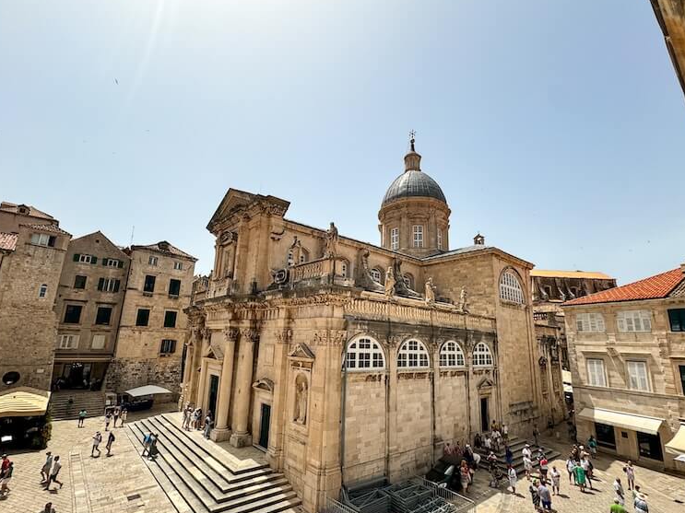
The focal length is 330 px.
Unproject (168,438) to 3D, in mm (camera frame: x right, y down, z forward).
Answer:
(-10517, 11072, 19743)

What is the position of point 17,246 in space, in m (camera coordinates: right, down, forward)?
(-24.76, -0.71, 25.61)

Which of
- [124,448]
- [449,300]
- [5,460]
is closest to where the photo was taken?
[5,460]

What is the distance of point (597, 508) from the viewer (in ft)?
46.5

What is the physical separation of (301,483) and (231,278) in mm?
12291

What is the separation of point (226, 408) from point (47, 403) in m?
12.4

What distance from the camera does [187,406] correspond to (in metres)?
22.9

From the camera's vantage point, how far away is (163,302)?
3414 centimetres

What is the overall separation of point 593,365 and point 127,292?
39.5m

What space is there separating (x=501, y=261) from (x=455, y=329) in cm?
776

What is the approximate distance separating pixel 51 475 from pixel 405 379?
17.0m

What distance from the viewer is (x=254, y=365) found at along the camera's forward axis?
19187 millimetres

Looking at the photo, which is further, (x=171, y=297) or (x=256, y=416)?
(x=171, y=297)

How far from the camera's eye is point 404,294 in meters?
21.7

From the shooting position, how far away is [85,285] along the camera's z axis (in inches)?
1233

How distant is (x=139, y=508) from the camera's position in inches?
510

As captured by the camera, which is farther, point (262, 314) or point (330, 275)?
point (262, 314)

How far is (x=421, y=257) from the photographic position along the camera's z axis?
100 feet

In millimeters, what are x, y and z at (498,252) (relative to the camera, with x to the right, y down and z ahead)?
(11358, -208, 24321)

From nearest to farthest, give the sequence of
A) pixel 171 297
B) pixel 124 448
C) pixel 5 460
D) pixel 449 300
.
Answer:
pixel 5 460 < pixel 124 448 < pixel 449 300 < pixel 171 297

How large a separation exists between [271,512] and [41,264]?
26.7 meters

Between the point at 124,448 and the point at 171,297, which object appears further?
the point at 171,297

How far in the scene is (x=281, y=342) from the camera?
16814 millimetres
